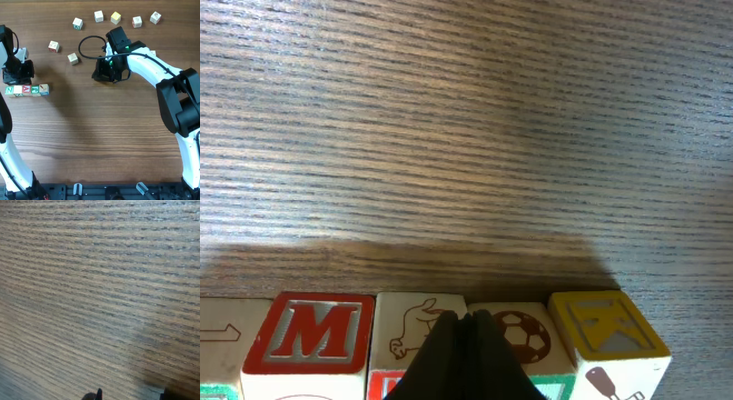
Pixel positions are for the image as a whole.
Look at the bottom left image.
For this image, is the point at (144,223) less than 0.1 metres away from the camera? Yep.
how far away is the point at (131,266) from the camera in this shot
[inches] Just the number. 3.2
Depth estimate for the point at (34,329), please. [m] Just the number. 0.131
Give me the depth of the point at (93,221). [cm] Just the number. 8.4
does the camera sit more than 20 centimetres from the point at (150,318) Nope.
